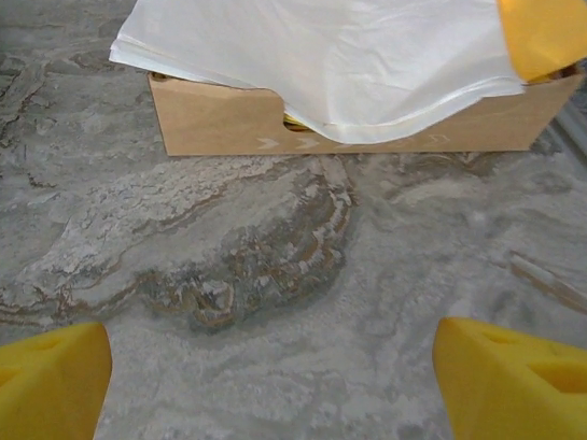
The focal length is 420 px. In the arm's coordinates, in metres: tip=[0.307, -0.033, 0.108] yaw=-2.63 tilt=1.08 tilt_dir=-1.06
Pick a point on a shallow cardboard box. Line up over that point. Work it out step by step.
Shallow cardboard box: at (224, 129)
Going straight down, the gripper lands at: (273, 407)
Error right in the picture: about -0.022 m
Error up in the picture: about 0.120 m
Picture right, in the arm's axes = (cos(yaw), sin(yaw)) = (cos(-2.63), sin(-2.63)) = (-0.872, -0.490)
Picture up, in the arm's axes = (-sin(yaw), cos(yaw)) = (0.490, -0.872)
Move = error right * picture right + error up * picture up = -0.022 * (-0.872, -0.490) + 0.120 * (0.490, -0.872) = (0.078, -0.094) m
New position = tip + move = (0.307, -0.033) + (0.078, -0.094) = (0.385, -0.127) m
Length of the move = sqrt(0.078^2 + (-0.094)^2) = 0.122 m
Lined up before moving (within 0.02 m)? 0.122 >= 0.02, so no
